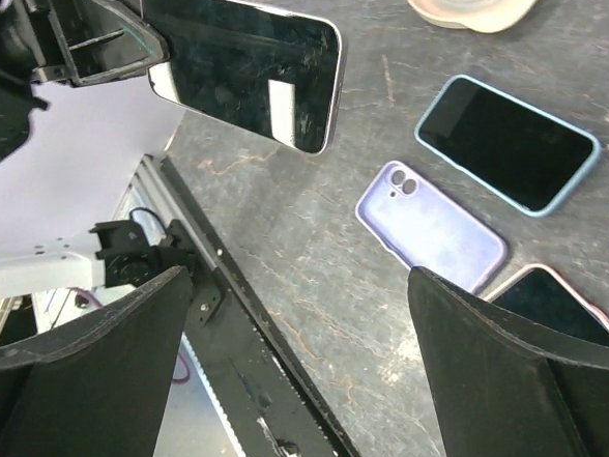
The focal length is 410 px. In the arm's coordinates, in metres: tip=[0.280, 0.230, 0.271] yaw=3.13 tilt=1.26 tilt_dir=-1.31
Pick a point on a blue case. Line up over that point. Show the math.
Blue case: pixel (593, 156)
Where the gripper would land: (498, 311)
Error right in the picture ≈ 0.089 m
Error up in the picture ≈ 0.109 m
Picture right, in the arm's axes = (cos(yaw), sin(yaw)) = (cos(3.13), sin(3.13)) = (-1.000, 0.012)
Picture up, in the arm's axes = (-sin(yaw), cos(yaw)) = (-0.012, -1.000)
Move = error right * picture right + error up * picture up = 0.089 * (-1.000, 0.012) + 0.109 * (-0.012, -1.000) = (-0.090, -0.108) m
New position = tip + move = (0.280, 0.230) + (-0.090, -0.108) = (0.190, 0.122) m
Distance to move = sqrt((-0.090)^2 + (-0.108)^2) = 0.141 m
Lined up before moving (within 0.02 m)? 0.141 >= 0.02, so no
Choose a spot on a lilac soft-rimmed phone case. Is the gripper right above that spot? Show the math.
Lilac soft-rimmed phone case: pixel (422, 227)
Where the gripper would land: (498, 311)
Error right in the picture ≈ -0.058 m
Error up in the picture ≈ 0.084 m
Picture right, in the arm's axes = (cos(yaw), sin(yaw)) = (cos(3.13), sin(3.13)) = (-1.000, 0.012)
Picture up, in the arm's axes = (-sin(yaw), cos(yaw)) = (-0.012, -1.000)
Move = error right * picture right + error up * picture up = -0.058 * (-1.000, 0.012) + 0.084 * (-0.012, -1.000) = (0.057, -0.085) m
New position = tip + move = (0.280, 0.230) + (0.057, -0.085) = (0.337, 0.145) m
Distance to move = sqrt(0.057^2 + (-0.085)^2) = 0.102 m
Lined up (within 0.02 m)? 0.102 >= 0.02, so no
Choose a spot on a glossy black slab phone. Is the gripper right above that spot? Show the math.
Glossy black slab phone: pixel (256, 66)
Where the gripper would land: (498, 311)
Error right in the picture ≈ -0.044 m
Error up in the picture ≈ 0.124 m
Picture right, in the arm's axes = (cos(yaw), sin(yaw)) = (cos(3.13), sin(3.13)) = (-1.000, 0.012)
Picture up, in the arm's axes = (-sin(yaw), cos(yaw)) = (-0.012, -1.000)
Move = error right * picture right + error up * picture up = -0.044 * (-1.000, 0.012) + 0.124 * (-0.012, -1.000) = (0.043, -0.125) m
New position = tip + move = (0.280, 0.230) + (0.043, -0.125) = (0.323, 0.105) m
Distance to move = sqrt(0.043^2 + (-0.125)^2) = 0.132 m
Lined up (within 0.02 m)? 0.132 >= 0.02, so no
